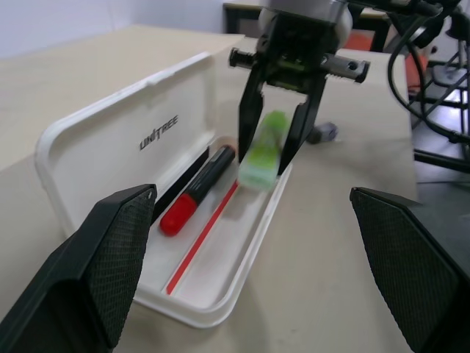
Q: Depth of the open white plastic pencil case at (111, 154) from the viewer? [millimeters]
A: 182 mm
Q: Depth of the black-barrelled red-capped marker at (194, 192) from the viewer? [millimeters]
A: 240 mm
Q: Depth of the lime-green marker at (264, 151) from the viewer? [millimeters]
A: 227 mm
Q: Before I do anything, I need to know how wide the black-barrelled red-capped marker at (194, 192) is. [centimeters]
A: 1.7 cm
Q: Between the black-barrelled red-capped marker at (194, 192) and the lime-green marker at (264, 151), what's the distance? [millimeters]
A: 65 mm
